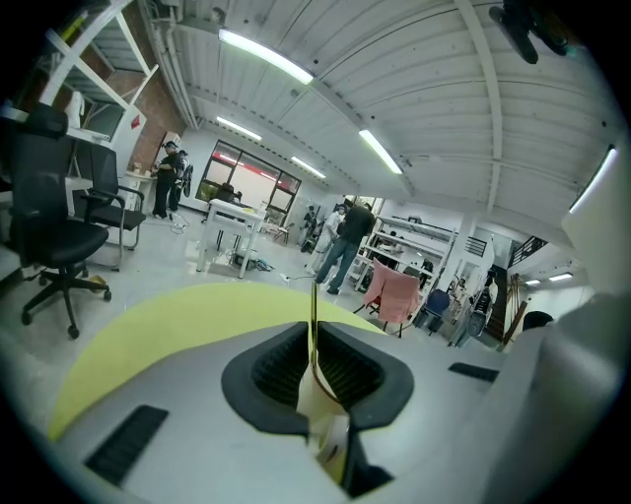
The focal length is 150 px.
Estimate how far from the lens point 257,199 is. 16.6 feet.
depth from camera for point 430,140 6.0 feet.
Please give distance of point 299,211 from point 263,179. 5.7 feet.
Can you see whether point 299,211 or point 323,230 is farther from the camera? Point 299,211.
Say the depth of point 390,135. 7.3 feet.
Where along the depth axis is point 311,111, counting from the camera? 7.7 feet.
